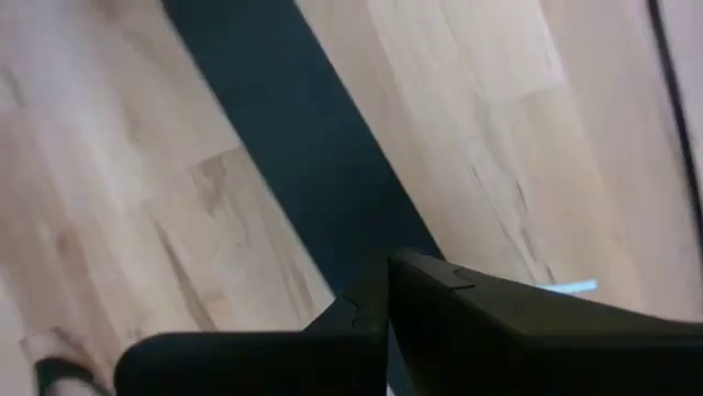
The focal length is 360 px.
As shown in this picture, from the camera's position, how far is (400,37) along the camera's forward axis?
7.75 inches

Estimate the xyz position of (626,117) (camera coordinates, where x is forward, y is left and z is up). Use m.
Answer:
(0.194, -0.151, 0.045)

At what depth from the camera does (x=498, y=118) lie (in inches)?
7.76

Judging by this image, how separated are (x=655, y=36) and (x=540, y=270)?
14.0 cm

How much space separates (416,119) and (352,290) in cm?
14.3

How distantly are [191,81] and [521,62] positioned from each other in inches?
7.28

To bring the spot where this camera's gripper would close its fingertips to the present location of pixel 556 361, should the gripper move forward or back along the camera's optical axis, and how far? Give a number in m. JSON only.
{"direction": "back", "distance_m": 0.072}

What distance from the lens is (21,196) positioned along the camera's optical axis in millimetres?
210

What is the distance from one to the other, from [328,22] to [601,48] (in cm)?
15.0

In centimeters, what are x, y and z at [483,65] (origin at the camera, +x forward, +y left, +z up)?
(19.6, -7.2, 7.4)

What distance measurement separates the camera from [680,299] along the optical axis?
0.199m

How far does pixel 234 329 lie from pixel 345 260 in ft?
0.267

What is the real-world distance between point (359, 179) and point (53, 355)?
214mm

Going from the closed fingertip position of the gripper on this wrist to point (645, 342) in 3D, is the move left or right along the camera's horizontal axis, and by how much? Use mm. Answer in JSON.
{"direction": "right", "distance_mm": 20}

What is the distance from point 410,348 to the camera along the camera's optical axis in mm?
79

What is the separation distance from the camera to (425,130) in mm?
199

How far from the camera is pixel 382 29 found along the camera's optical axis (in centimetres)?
19.7

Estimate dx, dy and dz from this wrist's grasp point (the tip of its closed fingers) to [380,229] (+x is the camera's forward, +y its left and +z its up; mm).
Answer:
(94, -5, 2)

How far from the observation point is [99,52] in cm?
20.4

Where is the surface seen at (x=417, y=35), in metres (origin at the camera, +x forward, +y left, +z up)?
(0.196, -0.036, 0.090)

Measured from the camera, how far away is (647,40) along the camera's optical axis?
7.55 inches

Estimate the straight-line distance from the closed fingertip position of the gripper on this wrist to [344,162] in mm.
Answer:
102
